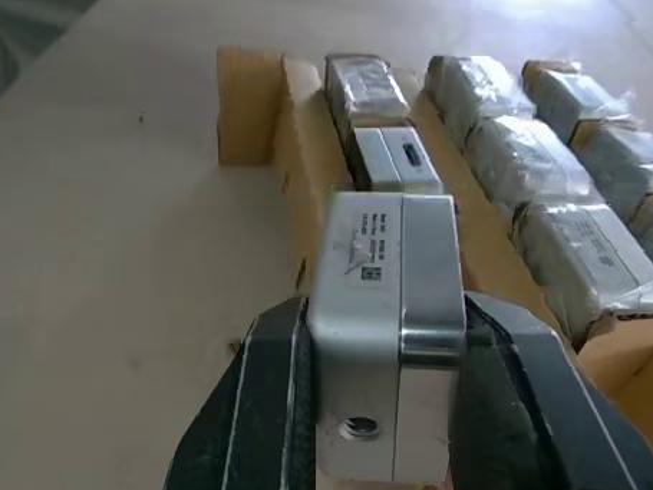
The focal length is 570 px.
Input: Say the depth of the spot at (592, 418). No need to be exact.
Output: Close to 61 mm.
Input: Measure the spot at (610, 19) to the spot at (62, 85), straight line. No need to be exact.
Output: Close to 413 mm.
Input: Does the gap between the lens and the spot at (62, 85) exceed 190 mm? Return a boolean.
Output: true
